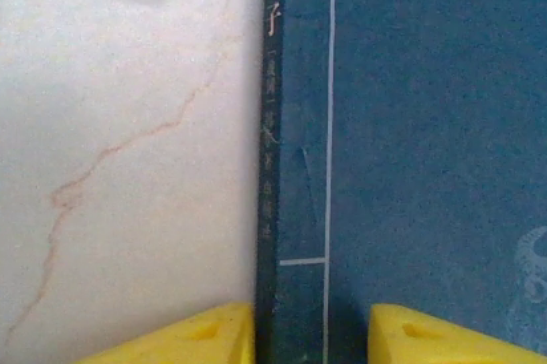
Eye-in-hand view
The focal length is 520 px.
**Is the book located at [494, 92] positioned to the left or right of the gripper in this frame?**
Aligning the TCP with the book located at [494, 92] requires a shift to the right.

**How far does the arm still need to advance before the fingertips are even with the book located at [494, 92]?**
Looking down the gripper's axis, the fingertips are behind the book located at [494, 92] by 3 cm.

